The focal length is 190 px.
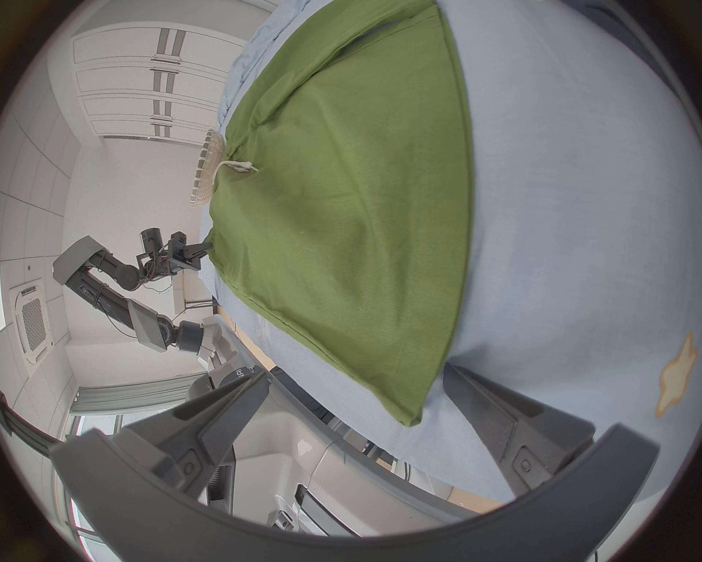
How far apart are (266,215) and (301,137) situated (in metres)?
0.082

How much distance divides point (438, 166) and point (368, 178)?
0.037 meters

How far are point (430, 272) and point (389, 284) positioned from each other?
0.79 inches

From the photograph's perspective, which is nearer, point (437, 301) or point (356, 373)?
point (437, 301)

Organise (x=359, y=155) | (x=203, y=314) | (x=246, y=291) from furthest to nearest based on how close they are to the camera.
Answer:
(x=203, y=314) > (x=246, y=291) > (x=359, y=155)

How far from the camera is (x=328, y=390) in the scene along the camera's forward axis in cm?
13.5

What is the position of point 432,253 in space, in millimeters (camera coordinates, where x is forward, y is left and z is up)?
(78, -36, 12)

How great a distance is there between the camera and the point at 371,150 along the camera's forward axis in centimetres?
9.2

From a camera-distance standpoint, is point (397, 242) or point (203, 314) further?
point (203, 314)

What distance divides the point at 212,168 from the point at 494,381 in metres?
0.667

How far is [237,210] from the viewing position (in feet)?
0.550

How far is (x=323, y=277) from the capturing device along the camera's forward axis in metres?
0.117

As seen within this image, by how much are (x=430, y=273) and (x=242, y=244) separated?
0.228 metres

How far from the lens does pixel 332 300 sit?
0.120 m

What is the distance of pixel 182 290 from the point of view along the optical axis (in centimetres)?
242.5

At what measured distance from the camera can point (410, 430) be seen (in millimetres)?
88

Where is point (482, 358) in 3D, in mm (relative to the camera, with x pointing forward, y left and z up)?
(66, -56, -33)

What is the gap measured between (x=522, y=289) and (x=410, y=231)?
54mm

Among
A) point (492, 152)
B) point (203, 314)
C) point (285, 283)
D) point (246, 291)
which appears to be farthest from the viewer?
point (203, 314)

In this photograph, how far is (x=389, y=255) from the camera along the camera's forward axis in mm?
88

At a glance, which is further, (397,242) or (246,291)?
(246,291)

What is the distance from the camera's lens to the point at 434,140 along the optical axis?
70 millimetres

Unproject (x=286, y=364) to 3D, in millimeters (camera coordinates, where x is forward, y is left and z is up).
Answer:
(180, 65, -85)
